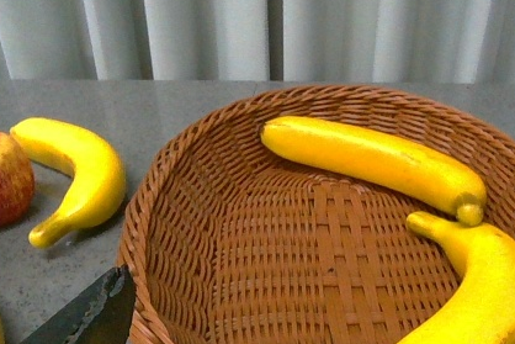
The table banana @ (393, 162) would vanish from the frame earliest under a pan in which direction, left or right? Answer: Left.
If this photo were placed immediately to the right of another photo, would the table banana be closer to the join than to this photo's outer edge? Answer: No.
